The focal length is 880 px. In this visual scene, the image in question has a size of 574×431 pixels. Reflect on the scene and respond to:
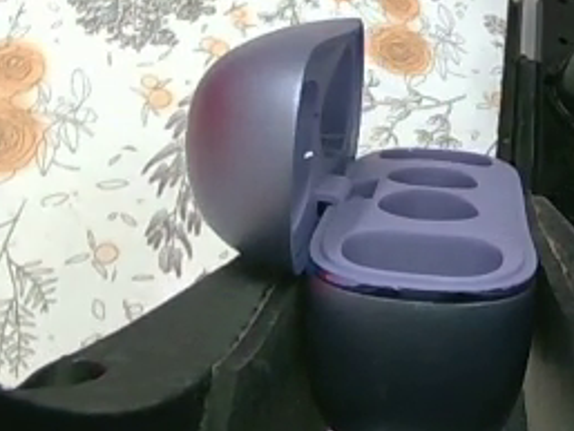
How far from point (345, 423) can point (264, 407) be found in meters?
0.016

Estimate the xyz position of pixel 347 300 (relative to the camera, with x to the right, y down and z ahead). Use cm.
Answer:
(0.7, 0.9, 9.6)

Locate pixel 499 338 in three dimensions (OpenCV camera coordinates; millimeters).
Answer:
(23, 13, 95)

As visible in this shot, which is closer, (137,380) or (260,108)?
(137,380)

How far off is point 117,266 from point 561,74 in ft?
0.869

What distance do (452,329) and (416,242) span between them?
1.4 centimetres

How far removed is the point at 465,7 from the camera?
20.96 inches

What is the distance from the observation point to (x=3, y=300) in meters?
0.367

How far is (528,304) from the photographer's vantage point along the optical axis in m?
0.098

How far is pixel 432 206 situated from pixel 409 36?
0.402 metres

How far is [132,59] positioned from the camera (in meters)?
0.449

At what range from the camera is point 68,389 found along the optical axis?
0.072 metres

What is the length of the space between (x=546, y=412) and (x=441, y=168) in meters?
0.039

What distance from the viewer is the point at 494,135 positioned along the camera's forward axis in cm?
47.6

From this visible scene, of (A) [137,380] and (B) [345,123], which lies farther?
(B) [345,123]

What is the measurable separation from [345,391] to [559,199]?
37.9 centimetres

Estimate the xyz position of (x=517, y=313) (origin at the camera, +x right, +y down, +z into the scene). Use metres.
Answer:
(0.025, 0.011, 0.096)

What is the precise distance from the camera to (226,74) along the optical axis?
0.103 metres

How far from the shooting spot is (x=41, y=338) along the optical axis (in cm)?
36.1

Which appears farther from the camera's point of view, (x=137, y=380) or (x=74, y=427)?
(x=137, y=380)

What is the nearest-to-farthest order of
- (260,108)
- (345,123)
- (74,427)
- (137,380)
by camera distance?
(74,427) < (137,380) < (260,108) < (345,123)

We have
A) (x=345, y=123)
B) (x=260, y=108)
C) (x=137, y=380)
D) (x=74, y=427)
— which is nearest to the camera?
(x=74, y=427)

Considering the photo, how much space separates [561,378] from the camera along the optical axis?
0.096 metres
